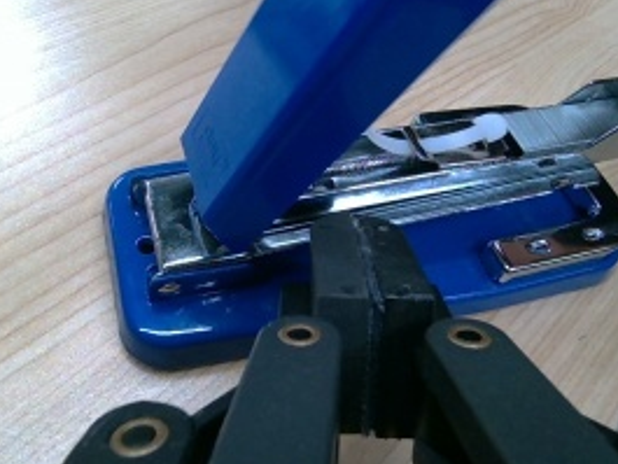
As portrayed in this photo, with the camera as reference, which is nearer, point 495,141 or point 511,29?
point 495,141

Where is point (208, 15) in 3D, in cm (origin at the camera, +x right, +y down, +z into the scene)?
(-3.6, -7.8, 18.4)

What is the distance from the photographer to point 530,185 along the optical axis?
0.12m

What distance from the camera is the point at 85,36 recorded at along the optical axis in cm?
16.5

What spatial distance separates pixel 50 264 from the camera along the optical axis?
11.6cm

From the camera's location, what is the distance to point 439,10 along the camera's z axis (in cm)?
6.4

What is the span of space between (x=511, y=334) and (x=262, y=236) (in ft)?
0.23

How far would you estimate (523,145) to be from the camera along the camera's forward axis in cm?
12.0

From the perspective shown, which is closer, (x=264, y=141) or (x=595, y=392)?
(x=264, y=141)

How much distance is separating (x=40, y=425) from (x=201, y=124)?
0.07 m

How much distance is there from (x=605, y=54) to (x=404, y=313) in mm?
208

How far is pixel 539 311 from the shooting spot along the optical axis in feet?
0.44

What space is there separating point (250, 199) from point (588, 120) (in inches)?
3.61

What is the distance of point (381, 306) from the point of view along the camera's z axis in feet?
0.21

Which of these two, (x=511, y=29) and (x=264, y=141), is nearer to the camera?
(x=264, y=141)

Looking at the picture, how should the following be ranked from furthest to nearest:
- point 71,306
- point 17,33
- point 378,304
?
point 17,33 > point 71,306 > point 378,304

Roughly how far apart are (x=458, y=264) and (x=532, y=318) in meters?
0.03

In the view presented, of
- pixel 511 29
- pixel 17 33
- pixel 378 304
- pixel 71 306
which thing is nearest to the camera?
pixel 378 304

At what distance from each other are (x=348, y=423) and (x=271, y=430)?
25 millimetres

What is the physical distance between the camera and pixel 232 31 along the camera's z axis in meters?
0.18

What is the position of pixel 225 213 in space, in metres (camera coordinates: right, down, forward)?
(-0.014, -0.003, 0.087)

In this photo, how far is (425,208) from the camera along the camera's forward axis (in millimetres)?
116

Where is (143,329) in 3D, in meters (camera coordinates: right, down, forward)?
(-0.033, 0.020, 0.100)
